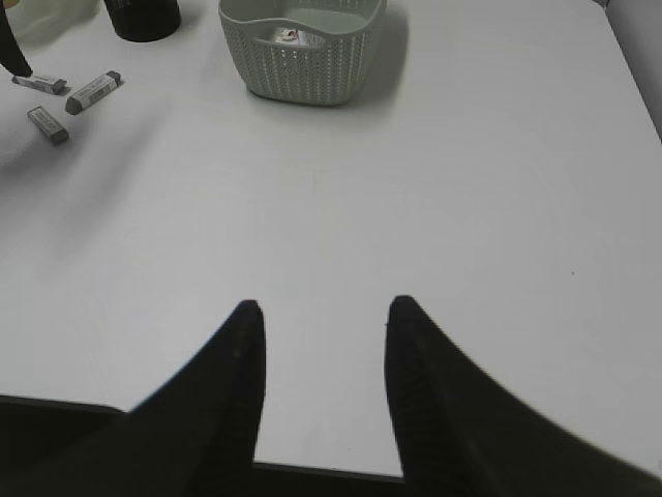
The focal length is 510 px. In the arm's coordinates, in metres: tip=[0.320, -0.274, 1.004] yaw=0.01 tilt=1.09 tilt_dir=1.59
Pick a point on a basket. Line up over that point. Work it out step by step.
Basket: pixel (301, 53)
Spot straight below the gripper: below the picture
Gap right in the picture ≈ -0.020 m
Gap up in the picture ≈ 0.351 m
Picture right, in the arm's axes = (cos(yaw), sin(yaw)) = (cos(0.01), sin(0.01)) = (1.000, 0.010)
Picture up, in the arm's axes = (-sin(yaw), cos(yaw)) = (-0.010, 1.000)
Move = gap right × picture right + gap up × picture up = -0.020 × (1.000, 0.010) + 0.351 × (-0.010, 1.000) = (-0.024, 0.351) m
Goal = tip + move = (0.320, -0.274) + (-0.024, 0.351) = (0.296, 0.077) m
Length of the move = √((-0.024)² + 0.351²) = 0.352 m
Already lined up (within 0.02 m)? 0.352 ≥ 0.02, so no
